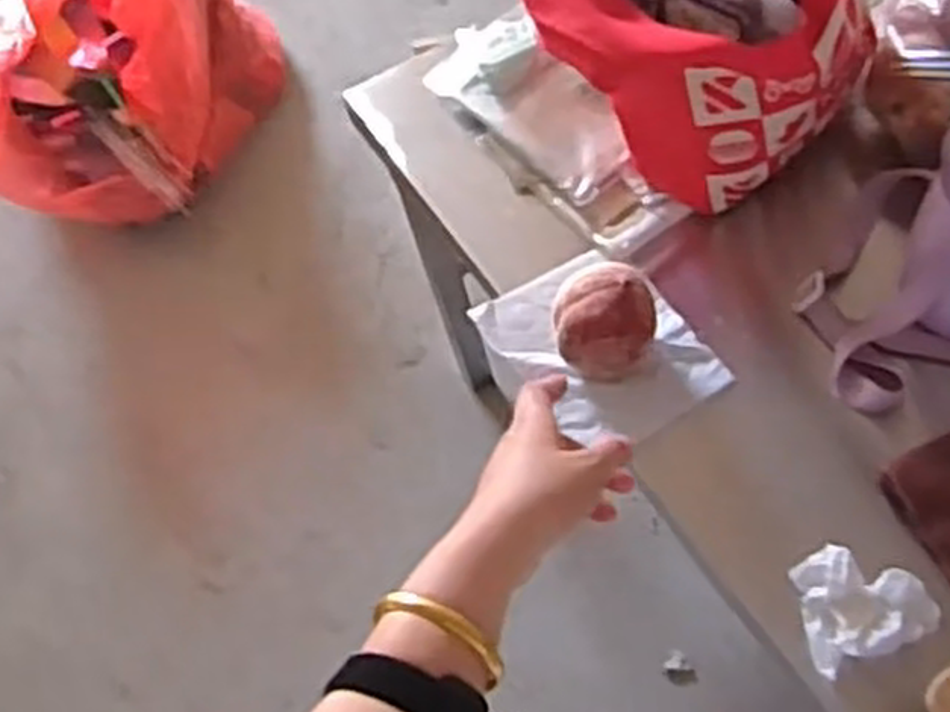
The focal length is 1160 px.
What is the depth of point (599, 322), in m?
0.826
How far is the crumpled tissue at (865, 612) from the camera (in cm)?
76.8
